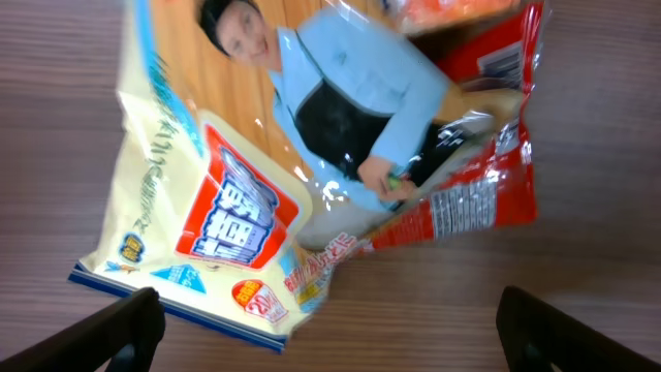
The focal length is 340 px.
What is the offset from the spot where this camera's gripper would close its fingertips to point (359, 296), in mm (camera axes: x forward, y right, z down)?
(131, 20, 40)

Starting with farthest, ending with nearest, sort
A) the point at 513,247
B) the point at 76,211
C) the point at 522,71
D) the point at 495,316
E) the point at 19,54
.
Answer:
the point at 495,316 > the point at 513,247 > the point at 76,211 > the point at 19,54 > the point at 522,71

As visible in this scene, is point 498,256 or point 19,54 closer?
point 19,54

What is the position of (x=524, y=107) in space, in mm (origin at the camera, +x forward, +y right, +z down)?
(176, 102, -42)

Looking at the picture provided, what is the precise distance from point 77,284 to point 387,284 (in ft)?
0.662

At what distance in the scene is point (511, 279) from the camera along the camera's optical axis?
0.738ft

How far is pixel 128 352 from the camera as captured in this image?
8.2cm

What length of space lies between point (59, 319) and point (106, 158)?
0.434ft

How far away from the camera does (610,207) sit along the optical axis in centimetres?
20.4

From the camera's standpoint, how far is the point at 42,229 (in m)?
0.197

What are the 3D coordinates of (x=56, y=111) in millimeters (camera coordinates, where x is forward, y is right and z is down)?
(169, -141, -39)

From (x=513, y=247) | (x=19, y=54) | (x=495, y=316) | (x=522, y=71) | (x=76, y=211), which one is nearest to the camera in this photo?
(x=522, y=71)

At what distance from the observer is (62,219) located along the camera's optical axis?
0.639 feet

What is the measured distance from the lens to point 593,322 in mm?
245

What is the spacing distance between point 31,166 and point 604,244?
1.137ft

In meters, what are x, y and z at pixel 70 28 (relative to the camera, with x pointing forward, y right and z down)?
(0.155, -0.122, -0.074)

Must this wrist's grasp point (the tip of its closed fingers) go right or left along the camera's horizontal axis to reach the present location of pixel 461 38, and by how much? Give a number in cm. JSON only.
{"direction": "right", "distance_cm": 5.5}

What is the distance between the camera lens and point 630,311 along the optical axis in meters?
0.242

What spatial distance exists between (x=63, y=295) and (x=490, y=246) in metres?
0.279

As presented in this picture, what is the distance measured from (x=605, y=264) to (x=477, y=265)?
8.8 centimetres

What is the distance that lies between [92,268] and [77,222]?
0.031 meters

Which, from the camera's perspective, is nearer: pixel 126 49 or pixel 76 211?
pixel 126 49

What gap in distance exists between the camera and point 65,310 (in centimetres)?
22.3

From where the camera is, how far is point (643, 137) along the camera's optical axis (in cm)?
18.6

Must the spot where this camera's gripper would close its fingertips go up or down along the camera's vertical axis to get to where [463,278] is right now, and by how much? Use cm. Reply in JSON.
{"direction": "down", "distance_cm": 2.7}

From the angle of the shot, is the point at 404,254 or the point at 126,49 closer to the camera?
the point at 126,49

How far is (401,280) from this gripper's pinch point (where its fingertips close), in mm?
138
